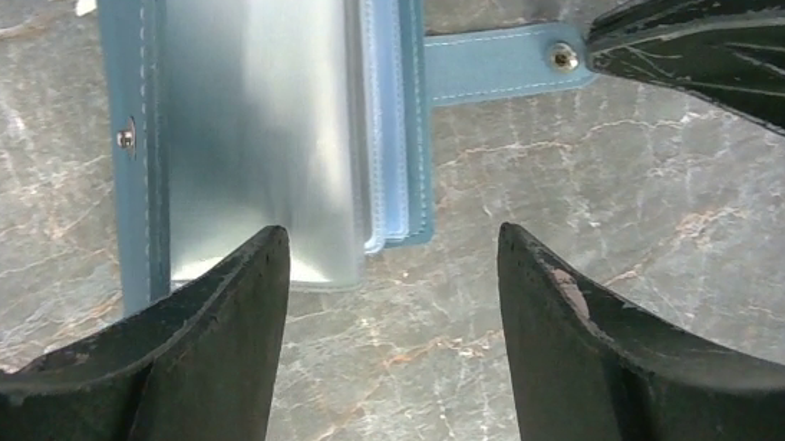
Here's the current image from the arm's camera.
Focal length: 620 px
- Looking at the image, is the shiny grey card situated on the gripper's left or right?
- Left
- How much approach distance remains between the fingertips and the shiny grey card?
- 3.3 cm
